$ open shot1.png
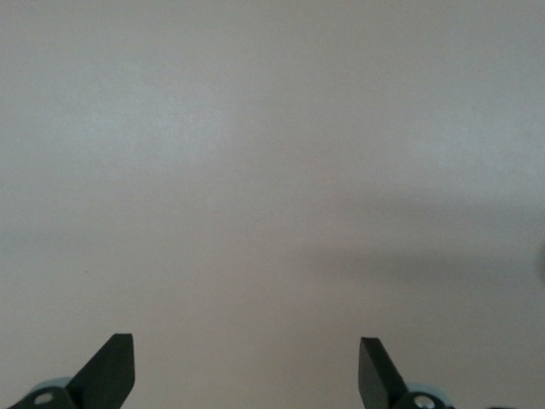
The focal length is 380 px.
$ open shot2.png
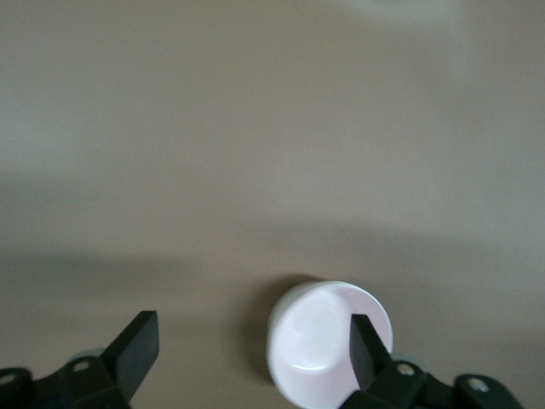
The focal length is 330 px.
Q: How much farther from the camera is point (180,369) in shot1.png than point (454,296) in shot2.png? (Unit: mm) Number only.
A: 225
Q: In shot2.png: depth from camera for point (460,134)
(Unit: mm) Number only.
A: 373
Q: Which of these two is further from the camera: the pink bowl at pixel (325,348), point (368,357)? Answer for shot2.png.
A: pink bowl at pixel (325,348)
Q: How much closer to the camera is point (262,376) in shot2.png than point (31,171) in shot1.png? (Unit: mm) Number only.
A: 248
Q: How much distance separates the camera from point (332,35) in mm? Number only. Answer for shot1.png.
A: 550
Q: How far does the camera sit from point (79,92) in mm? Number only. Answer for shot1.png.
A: 564
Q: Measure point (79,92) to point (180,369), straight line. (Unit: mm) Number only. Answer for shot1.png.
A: 452
